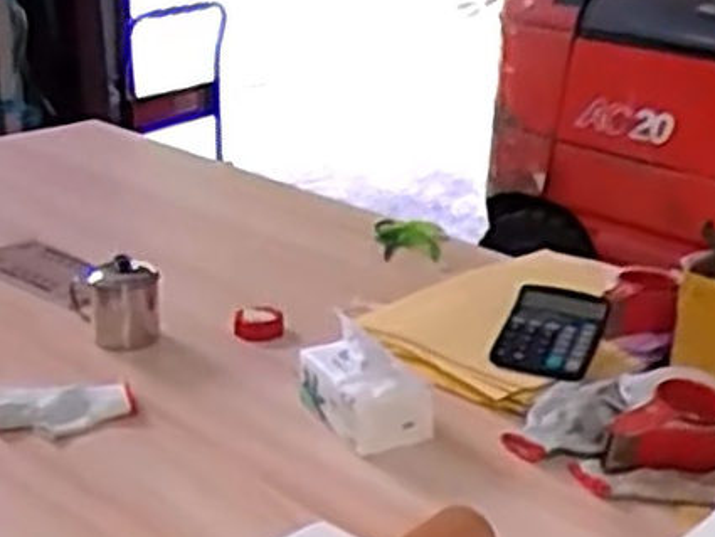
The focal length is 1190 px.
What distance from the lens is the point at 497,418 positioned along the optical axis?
1349 millimetres

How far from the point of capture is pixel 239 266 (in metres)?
2.030

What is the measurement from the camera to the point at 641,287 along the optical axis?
1567 millimetres

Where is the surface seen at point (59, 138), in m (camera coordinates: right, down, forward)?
(-0.576, -0.251, 2.292)

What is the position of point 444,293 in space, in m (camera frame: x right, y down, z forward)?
(0.119, 0.034, 1.619)

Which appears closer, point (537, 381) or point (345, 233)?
point (537, 381)

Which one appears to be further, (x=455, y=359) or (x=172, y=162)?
(x=172, y=162)

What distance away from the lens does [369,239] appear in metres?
1.926

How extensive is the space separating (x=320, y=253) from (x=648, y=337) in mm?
637

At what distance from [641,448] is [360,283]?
2.407 feet

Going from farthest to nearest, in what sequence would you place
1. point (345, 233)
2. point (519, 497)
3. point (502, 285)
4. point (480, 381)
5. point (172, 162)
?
point (172, 162) → point (345, 233) → point (502, 285) → point (480, 381) → point (519, 497)

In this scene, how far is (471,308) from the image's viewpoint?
5.025 ft

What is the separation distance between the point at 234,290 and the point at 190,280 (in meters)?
0.080

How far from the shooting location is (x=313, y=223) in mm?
1988

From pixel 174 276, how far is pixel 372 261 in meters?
0.397

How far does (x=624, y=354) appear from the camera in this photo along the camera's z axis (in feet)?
4.870

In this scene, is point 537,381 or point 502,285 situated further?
point 502,285

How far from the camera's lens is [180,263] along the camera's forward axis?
2073 mm

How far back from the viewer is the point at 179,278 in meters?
2.078

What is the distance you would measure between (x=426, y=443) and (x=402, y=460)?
32 mm

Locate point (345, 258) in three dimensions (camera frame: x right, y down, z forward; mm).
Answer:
(-19, -16, 1936)

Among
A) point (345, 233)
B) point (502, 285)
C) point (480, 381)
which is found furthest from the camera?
point (345, 233)

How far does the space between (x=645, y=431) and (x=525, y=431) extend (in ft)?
0.423
